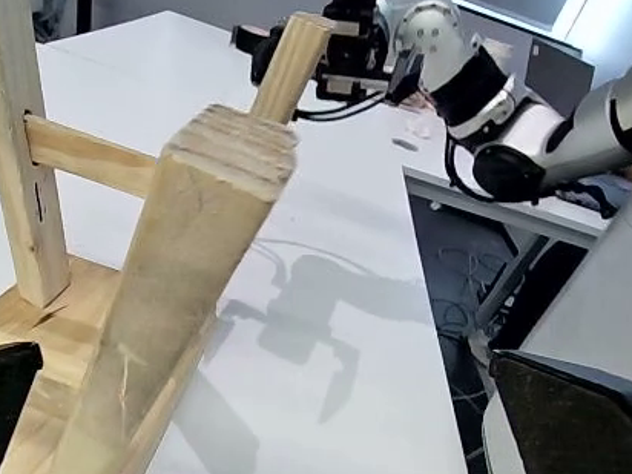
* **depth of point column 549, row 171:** 463 mm
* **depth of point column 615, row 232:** 284 mm
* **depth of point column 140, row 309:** 97 mm
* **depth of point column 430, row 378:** 414 mm
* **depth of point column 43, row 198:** 291 mm
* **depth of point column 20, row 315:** 299 mm
